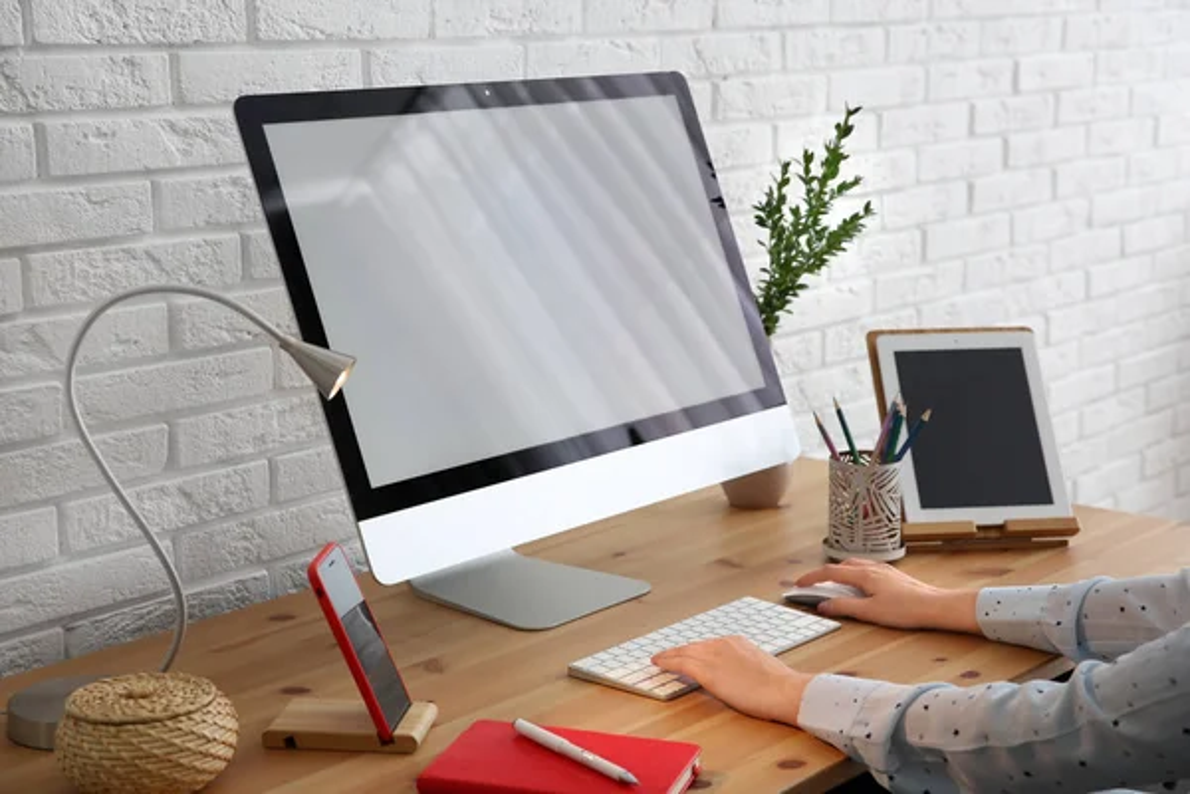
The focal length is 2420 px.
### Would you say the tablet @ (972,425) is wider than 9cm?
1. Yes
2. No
1. Yes

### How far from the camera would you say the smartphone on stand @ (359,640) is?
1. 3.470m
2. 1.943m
2. 1.943m

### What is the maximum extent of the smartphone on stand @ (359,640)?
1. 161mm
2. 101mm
1. 161mm

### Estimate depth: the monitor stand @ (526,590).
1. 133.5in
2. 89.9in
2. 89.9in

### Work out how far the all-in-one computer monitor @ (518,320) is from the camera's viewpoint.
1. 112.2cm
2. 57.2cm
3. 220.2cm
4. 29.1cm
3. 220.2cm

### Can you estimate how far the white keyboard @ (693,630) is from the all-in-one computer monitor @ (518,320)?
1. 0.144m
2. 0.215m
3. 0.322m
3. 0.322m

